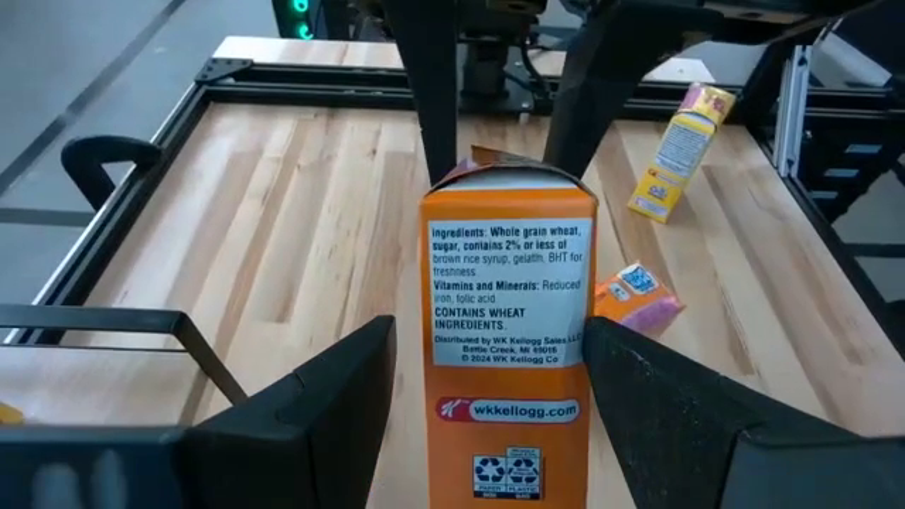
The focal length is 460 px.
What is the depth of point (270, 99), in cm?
60.8
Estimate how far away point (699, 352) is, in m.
0.398
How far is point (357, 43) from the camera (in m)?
0.721
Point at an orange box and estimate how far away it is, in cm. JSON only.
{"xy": [506, 211], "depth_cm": 10.2}
